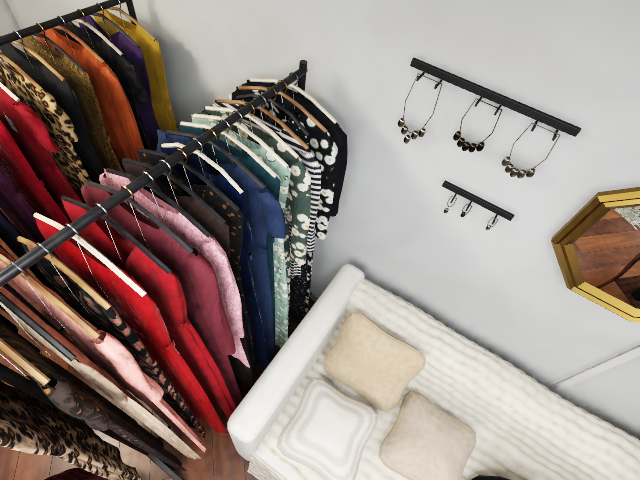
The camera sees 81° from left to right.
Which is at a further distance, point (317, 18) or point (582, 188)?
point (317, 18)

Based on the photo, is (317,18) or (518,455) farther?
(518,455)

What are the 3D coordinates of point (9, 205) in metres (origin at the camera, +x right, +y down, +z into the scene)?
(-1.305, -0.145, 1.577)

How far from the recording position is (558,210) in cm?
123.0

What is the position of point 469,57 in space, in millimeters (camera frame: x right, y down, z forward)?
(430, -525, 1079)

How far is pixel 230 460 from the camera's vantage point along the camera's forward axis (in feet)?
6.576

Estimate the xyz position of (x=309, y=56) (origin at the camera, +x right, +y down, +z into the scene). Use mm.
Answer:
(-38, -670, 1369)

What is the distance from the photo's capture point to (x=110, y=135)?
1753 mm

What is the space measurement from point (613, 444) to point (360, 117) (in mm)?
1745

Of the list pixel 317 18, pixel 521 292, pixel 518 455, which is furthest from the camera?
pixel 518 455

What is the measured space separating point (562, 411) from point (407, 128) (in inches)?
56.87

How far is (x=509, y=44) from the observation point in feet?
3.296

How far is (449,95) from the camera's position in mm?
1181

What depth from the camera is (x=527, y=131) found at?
112.3 centimetres

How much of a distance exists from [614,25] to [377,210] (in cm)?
99.9

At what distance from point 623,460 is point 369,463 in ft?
3.495

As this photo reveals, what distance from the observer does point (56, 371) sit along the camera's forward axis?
0.900 m

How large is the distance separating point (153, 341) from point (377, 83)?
1089mm

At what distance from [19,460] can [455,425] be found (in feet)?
7.081

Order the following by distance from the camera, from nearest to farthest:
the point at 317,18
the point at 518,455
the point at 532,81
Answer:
the point at 532,81 < the point at 317,18 < the point at 518,455

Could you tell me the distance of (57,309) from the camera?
0.807m

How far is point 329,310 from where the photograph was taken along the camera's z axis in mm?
1823

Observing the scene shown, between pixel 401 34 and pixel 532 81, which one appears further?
pixel 401 34
